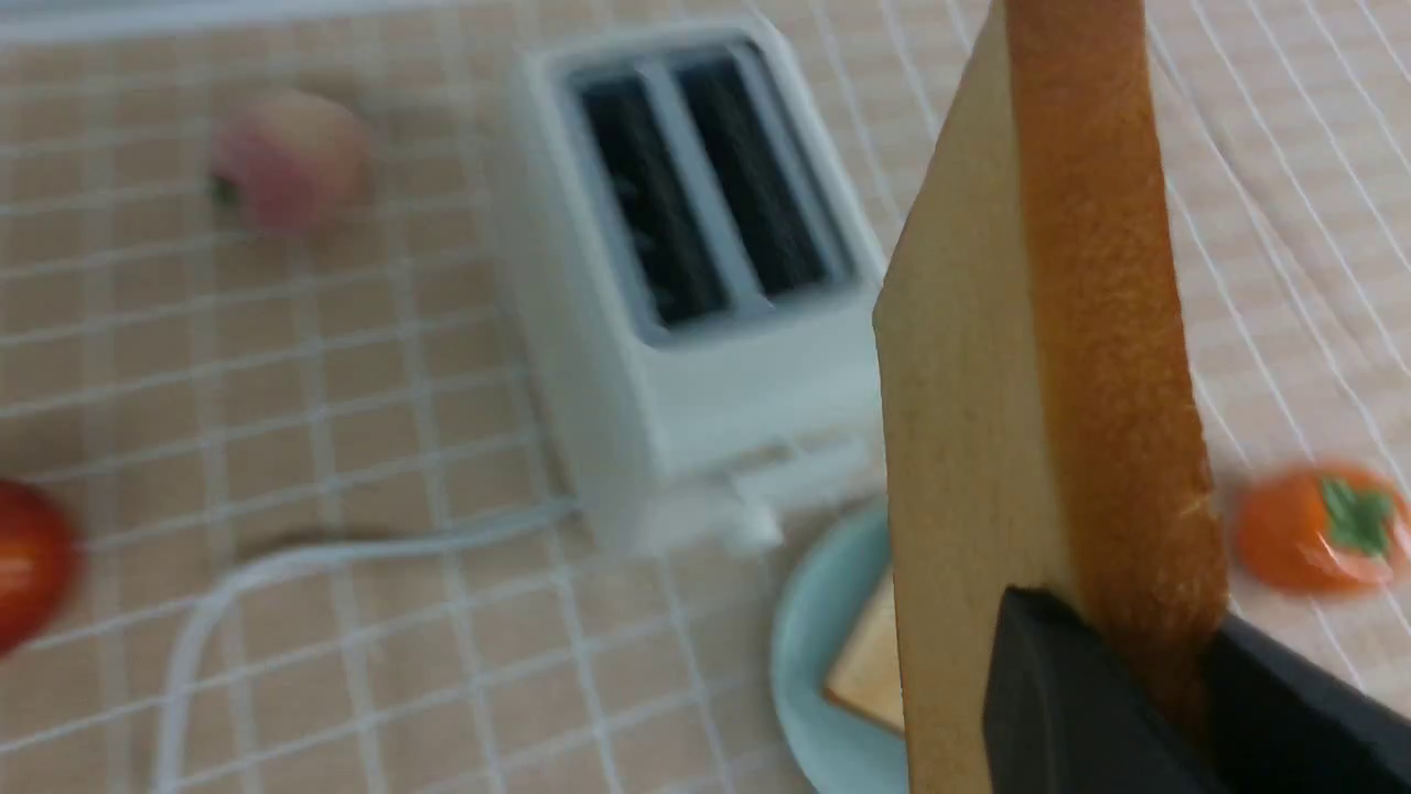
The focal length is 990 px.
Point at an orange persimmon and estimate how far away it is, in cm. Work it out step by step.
Position in the image: (1320, 530)
Opposite edges: (1322, 464), (1322, 593)
Apparent size = 593 - 464 = 129 px
Actual size ≈ 7.1 cm
Depth = focal length × actual size / apparent size = 990 × 7.1 / 129 = 54.5 cm
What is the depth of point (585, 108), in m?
0.41
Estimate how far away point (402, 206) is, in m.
0.55
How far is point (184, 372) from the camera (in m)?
0.49
